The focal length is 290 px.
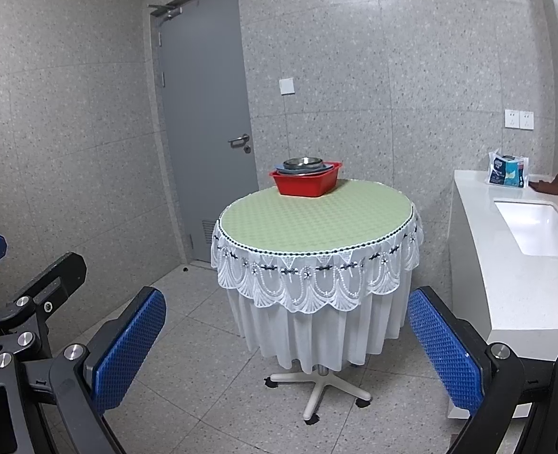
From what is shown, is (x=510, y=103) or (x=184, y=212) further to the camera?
(x=184, y=212)

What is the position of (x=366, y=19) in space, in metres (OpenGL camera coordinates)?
(0.430, 1.010, -1.143)

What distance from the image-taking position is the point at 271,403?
1.154 meters

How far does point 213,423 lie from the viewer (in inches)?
41.91

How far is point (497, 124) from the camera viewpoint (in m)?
1.058

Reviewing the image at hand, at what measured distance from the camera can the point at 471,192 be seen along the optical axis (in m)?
1.030

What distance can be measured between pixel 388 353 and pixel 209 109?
1.823 metres

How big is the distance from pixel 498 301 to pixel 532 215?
2.413 feet

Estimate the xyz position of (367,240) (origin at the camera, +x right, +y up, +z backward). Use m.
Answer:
(0.197, -0.032, -0.640)

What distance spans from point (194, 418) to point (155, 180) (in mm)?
1729

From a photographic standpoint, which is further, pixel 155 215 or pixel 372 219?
pixel 155 215

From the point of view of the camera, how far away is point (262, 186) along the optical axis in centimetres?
182.2

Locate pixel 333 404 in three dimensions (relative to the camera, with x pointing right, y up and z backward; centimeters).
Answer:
(23.0, -78.2, -111.0)

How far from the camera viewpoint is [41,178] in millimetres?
1326

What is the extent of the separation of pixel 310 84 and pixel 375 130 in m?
0.422

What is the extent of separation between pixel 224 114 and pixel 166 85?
61.1 cm

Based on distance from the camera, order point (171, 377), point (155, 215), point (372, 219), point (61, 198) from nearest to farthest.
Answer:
1. point (372, 219)
2. point (171, 377)
3. point (61, 198)
4. point (155, 215)

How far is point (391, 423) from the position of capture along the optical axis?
0.956 meters

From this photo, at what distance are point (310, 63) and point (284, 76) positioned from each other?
0.165m

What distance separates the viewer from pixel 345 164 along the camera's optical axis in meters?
1.524

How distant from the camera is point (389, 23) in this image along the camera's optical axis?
1100 mm

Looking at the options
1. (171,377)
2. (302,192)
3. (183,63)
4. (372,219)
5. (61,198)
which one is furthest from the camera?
(183,63)

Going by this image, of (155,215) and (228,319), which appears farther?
(155,215)
